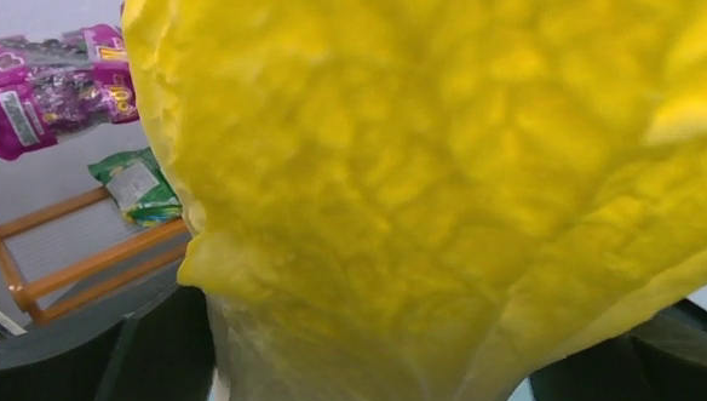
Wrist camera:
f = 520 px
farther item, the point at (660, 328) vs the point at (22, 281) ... The point at (22, 281).
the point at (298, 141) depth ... 6.5 cm.
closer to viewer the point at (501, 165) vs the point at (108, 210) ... The point at (501, 165).
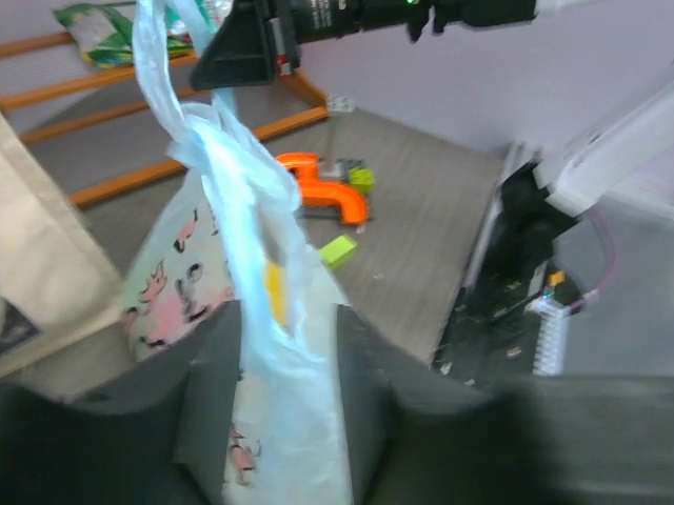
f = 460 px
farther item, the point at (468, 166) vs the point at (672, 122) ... The point at (468, 166).
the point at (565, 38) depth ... 68.8 cm.
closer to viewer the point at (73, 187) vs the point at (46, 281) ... The point at (46, 281).
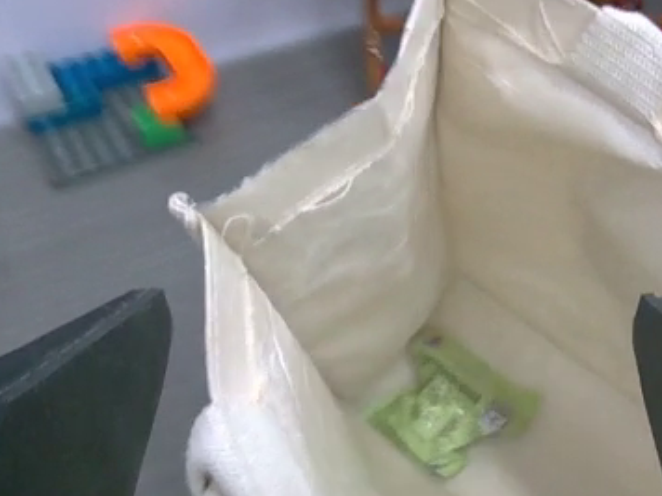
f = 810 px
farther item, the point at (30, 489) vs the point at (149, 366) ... The point at (149, 366).
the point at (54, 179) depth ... 69.9 cm.
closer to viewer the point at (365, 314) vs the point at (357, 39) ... The point at (365, 314).
